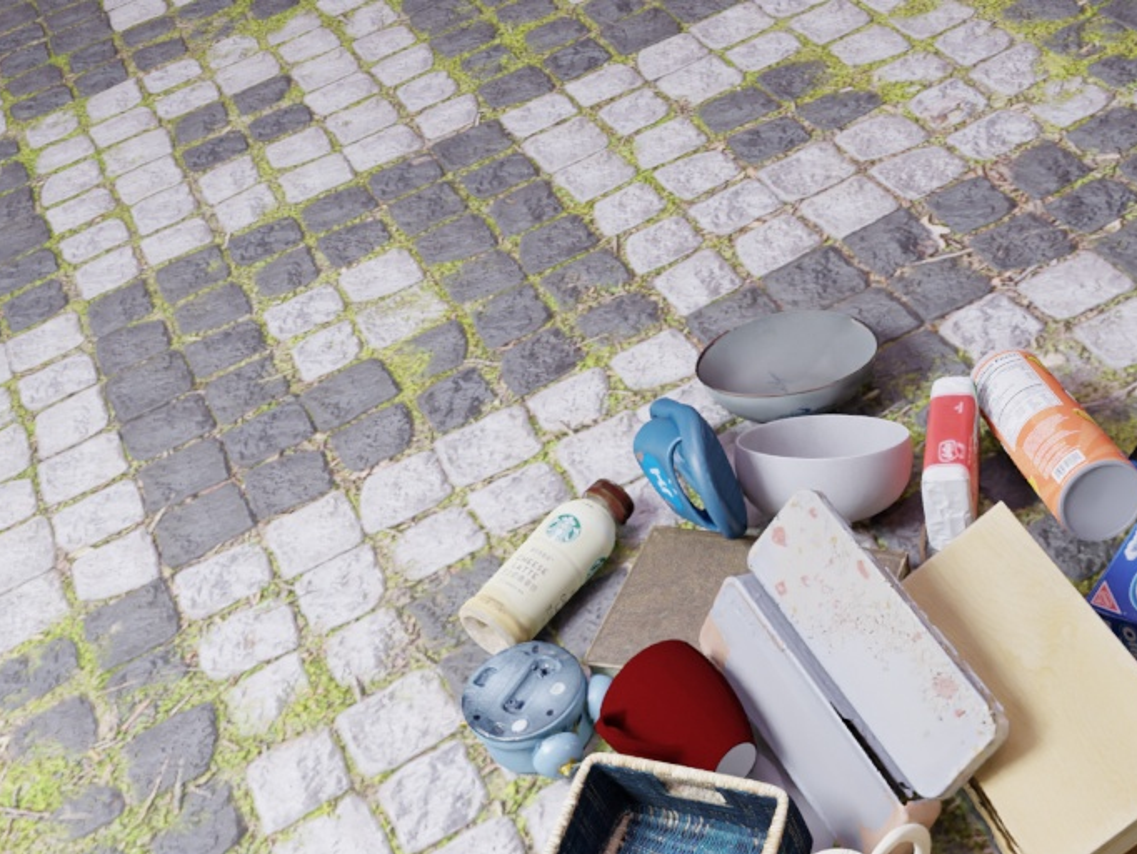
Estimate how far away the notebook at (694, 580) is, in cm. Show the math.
Edges: (583, 658), (905, 552)
Actual size ≈ 25.0 cm
Apparent size = √((905 − 583)² + (658 − 552)²) = 339 px
Focal length ≈ 1530 px
Distance from the camera = focal length × actual size / apparent size = 1530 × 25.0 / 339 = 112.8 cm
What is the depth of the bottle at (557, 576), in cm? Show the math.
Edges: (623, 489), (478, 643)
Actual size ≈ 16.4 cm
Apparent size = √((623 − 478)² + (643 − 489)²) = 212 px
Distance from the camera = focal length × actual size / apparent size = 1530 × 16.4 / 212 = 118.4 cm
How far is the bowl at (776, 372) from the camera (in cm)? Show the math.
Edges: (695, 376), (878, 344)
Actual size ≈ 15.3 cm
Apparent size = √((878 − 695)² + (376 − 344)²) = 186 px
Distance from the camera = focal length × actual size / apparent size = 1530 × 15.3 / 186 = 125.9 cm
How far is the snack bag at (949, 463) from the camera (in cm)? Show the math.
Edges: (947, 376), (947, 544)
Actual size ≈ 12.6 cm
Apparent size = 544 − 376 = 168 px
Distance from the camera = focal length × actual size / apparent size = 1530 × 12.6 / 168 = 114.8 cm
